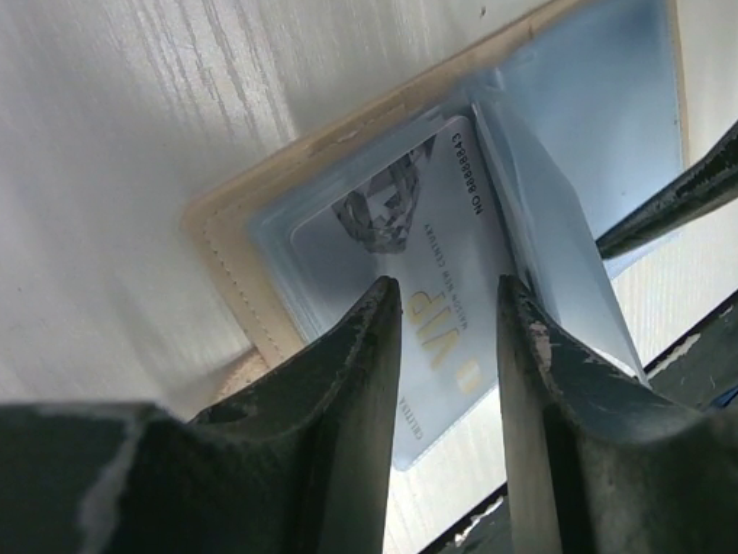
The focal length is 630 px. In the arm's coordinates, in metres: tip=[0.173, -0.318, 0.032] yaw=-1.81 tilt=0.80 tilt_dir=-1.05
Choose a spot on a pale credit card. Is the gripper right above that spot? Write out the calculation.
Pale credit card: at (412, 229)
Where the gripper would land: (412, 267)
Offset right in the picture ≈ 0.001 m
Offset up in the picture ≈ 0.010 m
Picture right, in the arm's axes = (cos(yaw), sin(yaw)) = (cos(-1.81), sin(-1.81)) = (-0.237, -0.972)
Picture up, in the arm's axes = (-sin(yaw), cos(yaw)) = (0.972, -0.237)
Move = offset right × picture right + offset up × picture up = 0.001 × (-0.237, -0.972) + 0.010 × (0.972, -0.237) = (0.009, -0.003) m
Goal = tip + move = (0.173, -0.318) + (0.009, -0.003) = (0.182, -0.321) m
Distance to move = √(0.009² + (-0.003)²) = 0.009 m
Lined up (within 0.02 m)? 0.009 < 0.02, so yes
